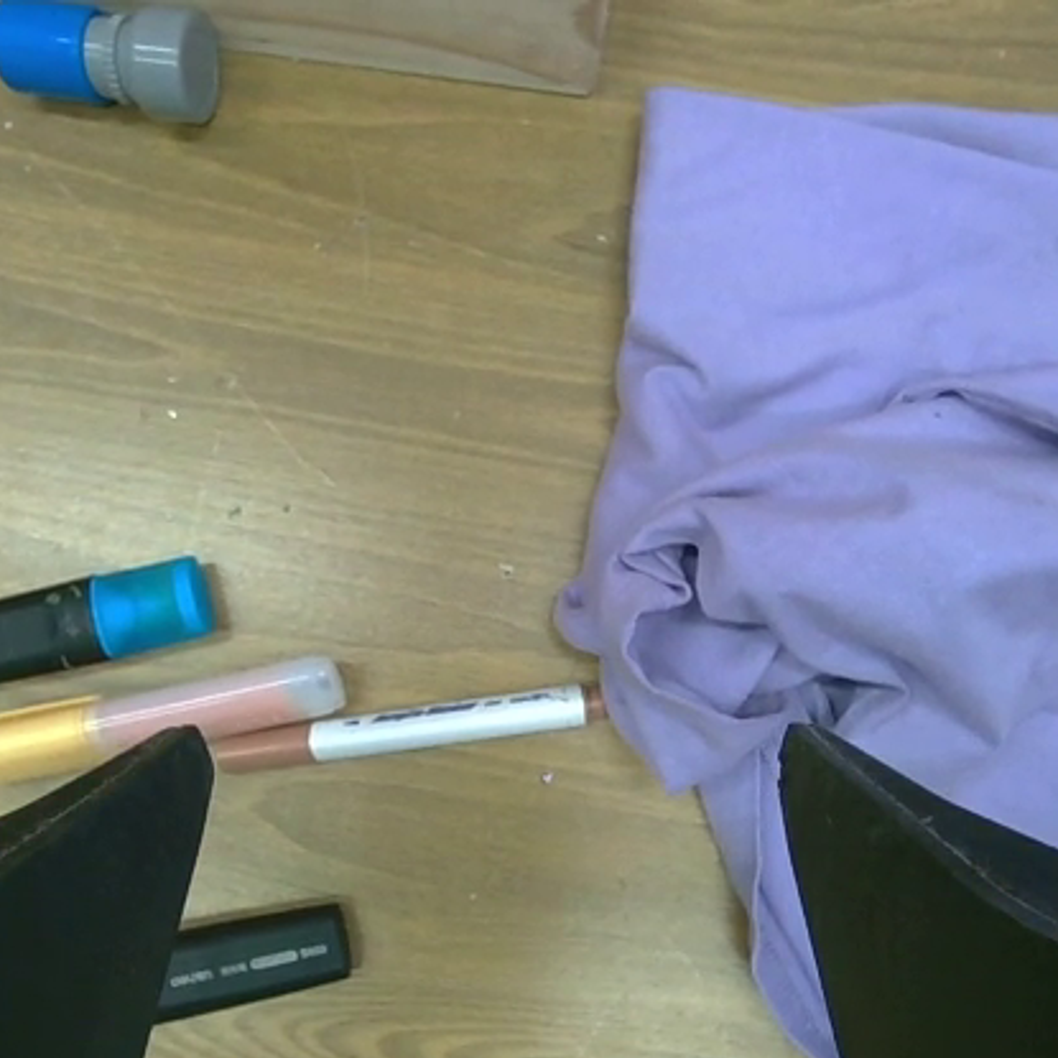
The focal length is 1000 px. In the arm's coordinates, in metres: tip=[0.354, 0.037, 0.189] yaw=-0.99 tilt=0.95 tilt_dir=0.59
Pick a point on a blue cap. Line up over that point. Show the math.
Blue cap: at (156, 605)
Where the gripper would land: (516, 722)
Error right in the image ≈ -0.110 m
Error up in the image ≈ 0.038 m
Image right, in the arm's axes = (cos(yaw), sin(yaw)) = (cos(-0.99), sin(-0.99)) = (0.549, -0.836)
Image up, in the arm's axes = (-sin(yaw), cos(yaw)) = (0.836, 0.549)
Move = error right × image right + error up × image up = -0.110 × (0.549, -0.836) + 0.038 × (0.836, 0.549) = (-0.029, 0.113) m
New position = tip + move = (0.354, 0.037) + (-0.029, 0.113) = (0.325, 0.150) m
Length of the move = √((-0.029)² + 0.113²) = 0.117 m
Lined up to begin with (within 0.02 m)? 0.117 ≥ 0.02, so no
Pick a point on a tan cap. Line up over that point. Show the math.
Tan cap: at (39, 740)
Where the gripper would land: (516, 722)
Error right in the image ≈ -0.144 m
Error up in the image ≈ -0.003 m
Image right, in the arm's axes = (cos(yaw), sin(yaw)) = (cos(-0.99), sin(-0.99)) = (0.549, -0.836)
Image up, in the arm's axes = (-sin(yaw), cos(yaw)) = (0.836, 0.549)
Move = error right × image right + error up × image up = -0.144 × (0.549, -0.836) + (-0.003) × (0.836, 0.549) = (-0.082, 0.119) m
New position = tip + move = (0.354, 0.037) + (-0.082, 0.119) = (0.272, 0.156) m
Length of the move = √((-0.082)² + 0.119²) = 0.145 m
Lined up to begin with (within 0.02 m)? 0.145 ≥ 0.02, so no
